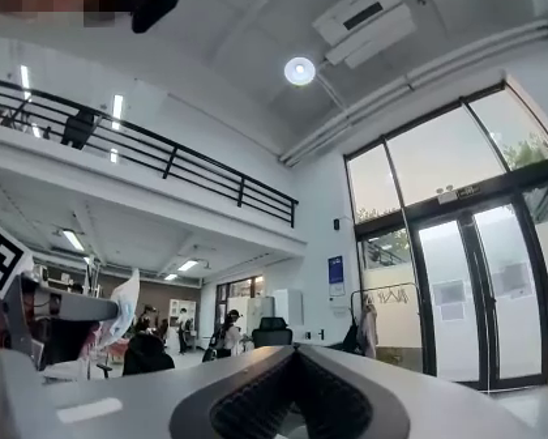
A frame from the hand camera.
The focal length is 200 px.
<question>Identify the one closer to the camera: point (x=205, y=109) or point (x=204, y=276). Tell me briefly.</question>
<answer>Of point (x=205, y=109) and point (x=204, y=276), nearest the camera position is point (x=205, y=109).</answer>
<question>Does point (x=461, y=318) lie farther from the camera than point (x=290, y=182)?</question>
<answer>No.</answer>
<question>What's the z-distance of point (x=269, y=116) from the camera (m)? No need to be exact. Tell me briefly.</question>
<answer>Point (x=269, y=116) is at a depth of 4.4 m.</answer>
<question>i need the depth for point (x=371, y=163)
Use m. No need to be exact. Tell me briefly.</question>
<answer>Relative to the camera, point (x=371, y=163) sits at a depth of 3.3 m.</answer>
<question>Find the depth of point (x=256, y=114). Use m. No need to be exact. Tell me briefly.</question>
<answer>The estimated depth of point (x=256, y=114) from the camera is 4.2 m.</answer>
